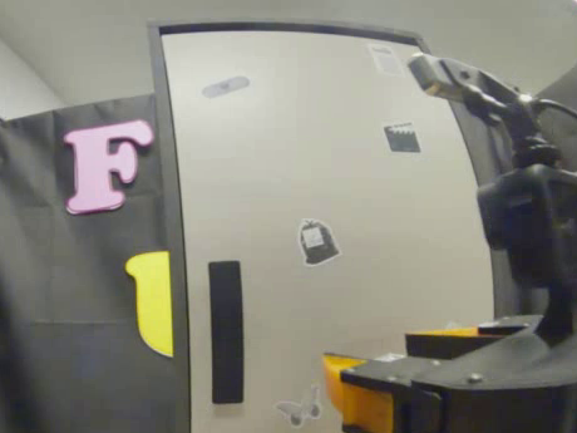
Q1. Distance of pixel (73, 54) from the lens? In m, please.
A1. 2.277 m

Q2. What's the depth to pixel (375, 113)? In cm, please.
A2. 50.7 cm

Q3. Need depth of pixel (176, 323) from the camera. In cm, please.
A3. 38.7 cm

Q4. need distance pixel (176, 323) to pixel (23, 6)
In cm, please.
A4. 235.8 cm

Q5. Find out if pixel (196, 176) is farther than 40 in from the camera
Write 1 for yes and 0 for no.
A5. 0

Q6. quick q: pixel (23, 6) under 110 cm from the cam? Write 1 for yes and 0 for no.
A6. 0

